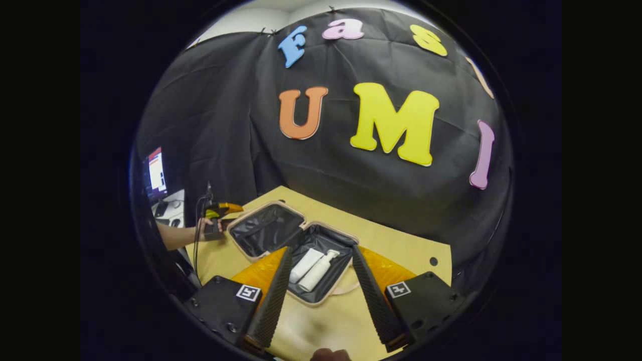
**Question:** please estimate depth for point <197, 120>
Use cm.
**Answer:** 69.2 cm.

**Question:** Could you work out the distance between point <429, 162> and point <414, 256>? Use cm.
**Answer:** 43.6 cm.

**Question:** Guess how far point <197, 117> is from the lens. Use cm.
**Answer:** 67.9 cm.

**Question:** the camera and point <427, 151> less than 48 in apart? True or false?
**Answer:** True.

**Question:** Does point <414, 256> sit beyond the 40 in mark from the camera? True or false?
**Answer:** False.

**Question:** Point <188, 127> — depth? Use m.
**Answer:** 0.685 m.

